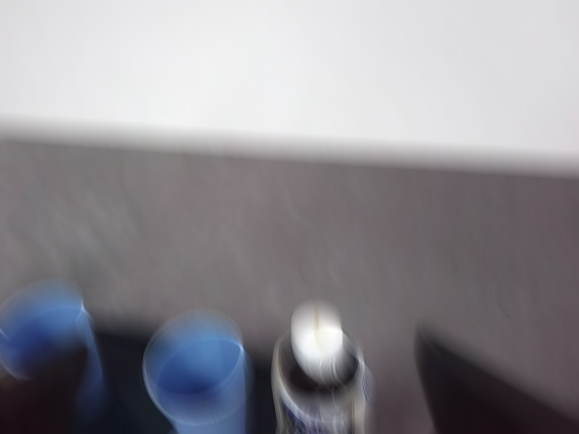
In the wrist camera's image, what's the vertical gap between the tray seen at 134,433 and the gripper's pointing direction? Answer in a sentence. For the arm to point straight at the tray seen at 134,433, its up/down shift in the gripper's own frame is 0.276 m down.
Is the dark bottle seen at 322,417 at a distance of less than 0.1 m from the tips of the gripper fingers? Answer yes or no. no
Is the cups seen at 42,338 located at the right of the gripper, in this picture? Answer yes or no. no
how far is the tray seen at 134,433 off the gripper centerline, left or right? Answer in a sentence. Taken left-right from the claw, the tray seen at 134,433 is located 0.115 m to the left.
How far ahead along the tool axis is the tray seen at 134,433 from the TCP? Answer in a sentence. Along where the gripper points, the separation between its tips and the tray seen at 134,433 is 0.260 m.
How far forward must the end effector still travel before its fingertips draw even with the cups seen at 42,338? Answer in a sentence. Only counting the approach direction, the cups seen at 42,338 are forward of the fingertip plane by 0.306 m.
